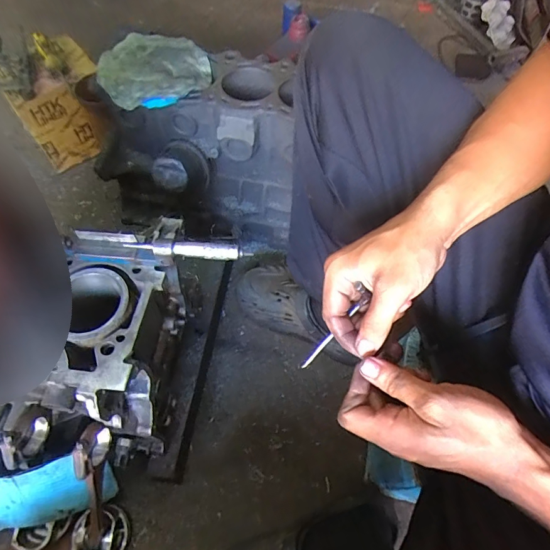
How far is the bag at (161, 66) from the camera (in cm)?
65.1
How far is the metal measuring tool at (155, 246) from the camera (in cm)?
44.1
